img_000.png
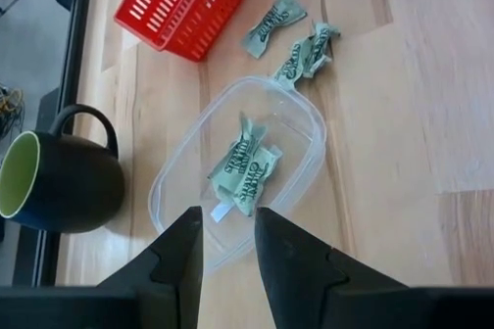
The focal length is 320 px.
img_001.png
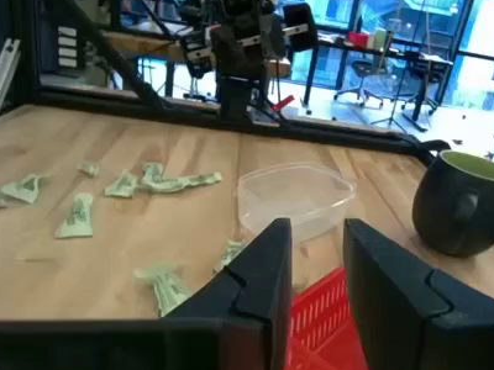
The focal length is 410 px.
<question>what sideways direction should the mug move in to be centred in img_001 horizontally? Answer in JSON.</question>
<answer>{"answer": "left"}</answer>
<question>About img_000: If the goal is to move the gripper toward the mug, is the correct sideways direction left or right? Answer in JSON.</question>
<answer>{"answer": "left"}</answer>
